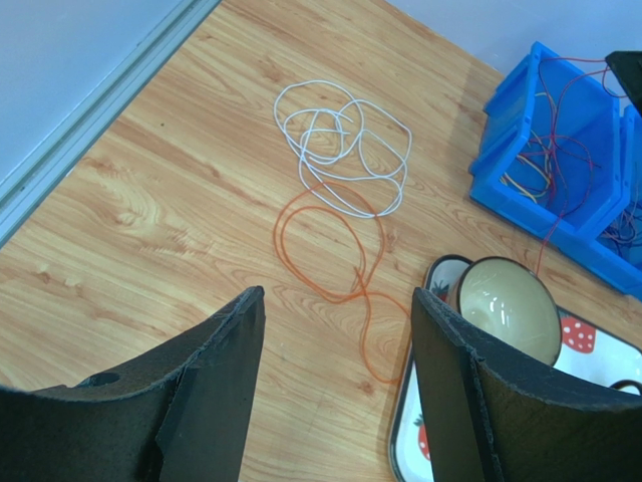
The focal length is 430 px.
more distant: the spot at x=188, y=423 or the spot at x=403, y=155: The spot at x=403, y=155.
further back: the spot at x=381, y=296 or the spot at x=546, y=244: The spot at x=546, y=244.
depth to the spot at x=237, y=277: 42.9 cm.
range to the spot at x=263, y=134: 51.0 cm.
